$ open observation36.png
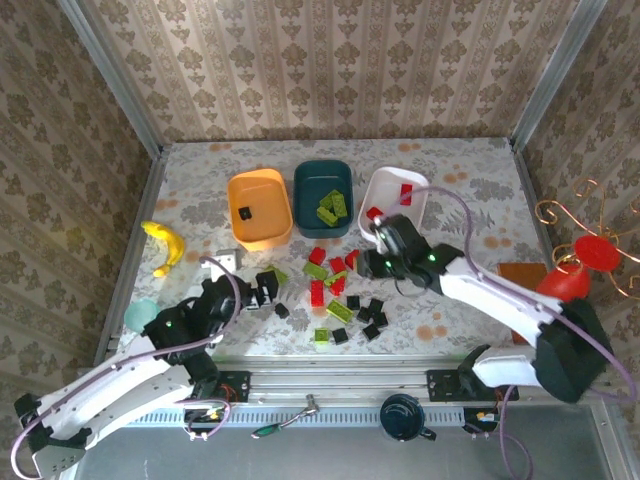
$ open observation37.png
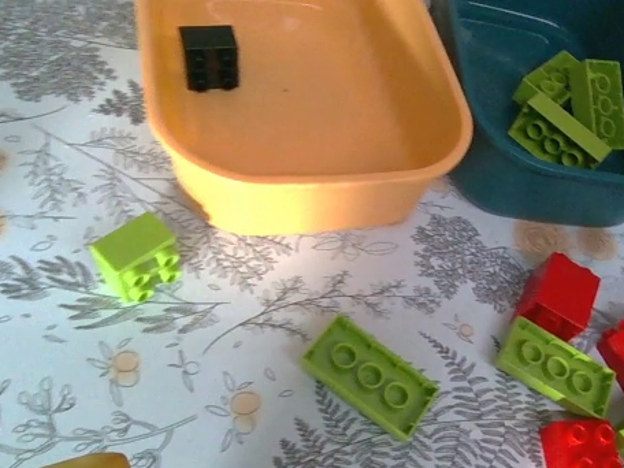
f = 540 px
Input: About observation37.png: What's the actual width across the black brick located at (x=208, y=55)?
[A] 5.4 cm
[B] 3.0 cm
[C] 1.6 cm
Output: B
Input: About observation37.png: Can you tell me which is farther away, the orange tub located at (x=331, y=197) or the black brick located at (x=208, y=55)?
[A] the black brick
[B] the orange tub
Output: A
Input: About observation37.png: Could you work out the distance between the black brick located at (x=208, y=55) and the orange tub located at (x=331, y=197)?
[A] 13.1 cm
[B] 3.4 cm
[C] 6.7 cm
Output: A
